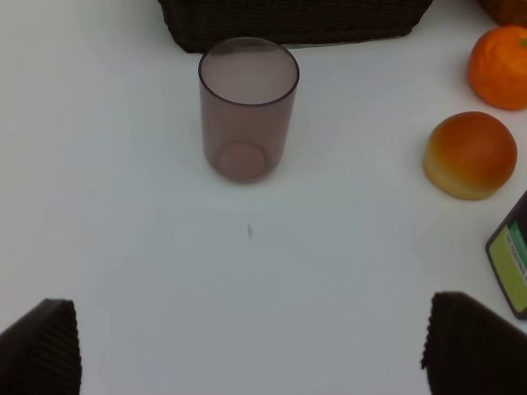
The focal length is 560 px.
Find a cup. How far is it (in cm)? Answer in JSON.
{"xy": [248, 106], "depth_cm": 35.2}
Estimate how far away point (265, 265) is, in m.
0.393
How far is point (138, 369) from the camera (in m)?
0.344
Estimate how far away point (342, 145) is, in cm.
46.6
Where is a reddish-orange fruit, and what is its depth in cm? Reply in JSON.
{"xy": [501, 68], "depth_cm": 47.0}
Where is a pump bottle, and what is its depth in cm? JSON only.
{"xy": [510, 261], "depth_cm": 36.6}
